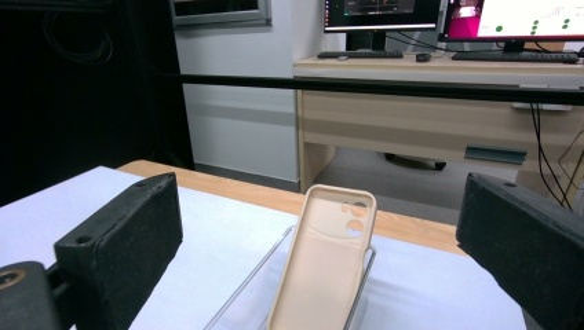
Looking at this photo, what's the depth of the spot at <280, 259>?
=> roughly 1.3 feet
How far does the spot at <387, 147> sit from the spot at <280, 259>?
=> roughly 3.9 feet
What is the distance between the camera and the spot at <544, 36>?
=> roughly 4.1 feet
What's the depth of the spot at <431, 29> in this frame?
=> roughly 4.9 feet
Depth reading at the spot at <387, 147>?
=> roughly 4.8 feet
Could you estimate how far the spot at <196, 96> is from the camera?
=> roughly 5.9 feet
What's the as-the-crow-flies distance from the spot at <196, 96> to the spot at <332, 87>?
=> roughly 3.3 feet
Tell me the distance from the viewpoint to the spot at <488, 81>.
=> roughly 3.6 feet
